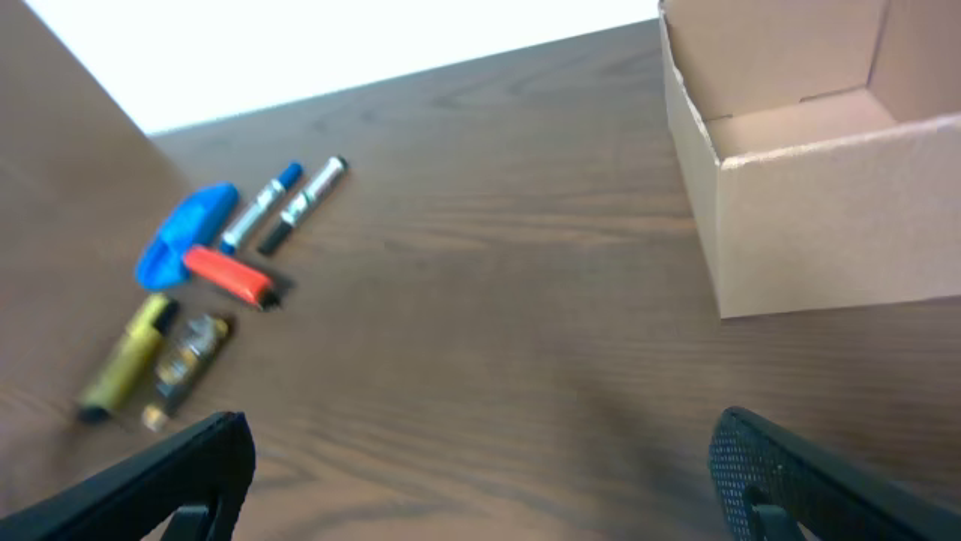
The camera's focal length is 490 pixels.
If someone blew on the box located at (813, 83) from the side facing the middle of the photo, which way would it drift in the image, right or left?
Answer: right
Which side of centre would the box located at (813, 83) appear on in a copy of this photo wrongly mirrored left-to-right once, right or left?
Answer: left
